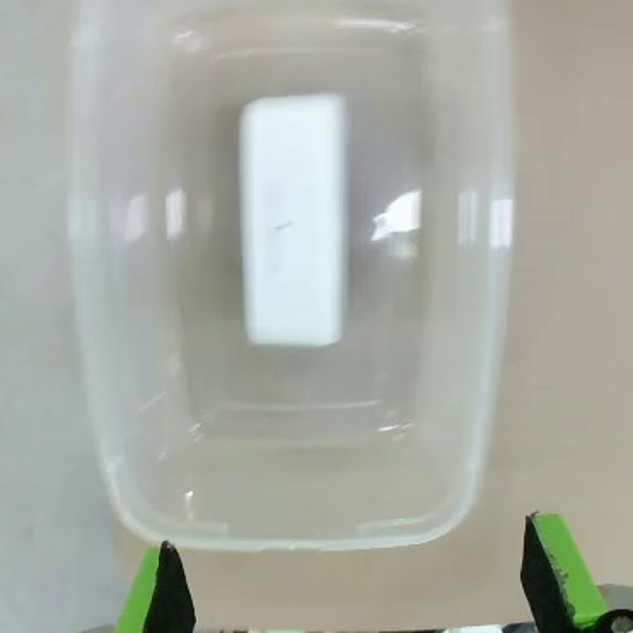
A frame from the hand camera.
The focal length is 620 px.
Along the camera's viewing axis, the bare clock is 32.0 cm out.
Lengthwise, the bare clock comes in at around 13.7 cm.
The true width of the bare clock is 5.6 cm.
